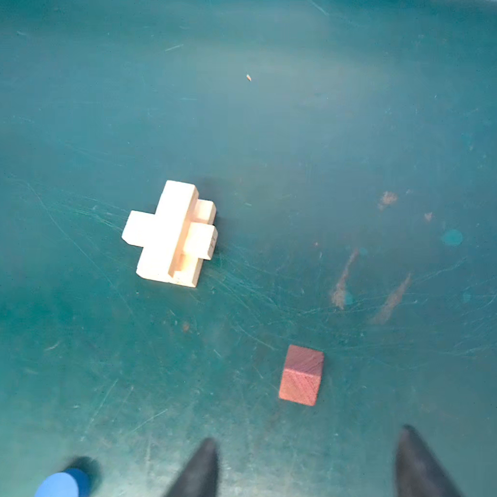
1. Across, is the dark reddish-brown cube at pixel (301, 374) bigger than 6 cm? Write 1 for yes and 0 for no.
0
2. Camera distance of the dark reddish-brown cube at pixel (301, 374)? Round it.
~0.25 m
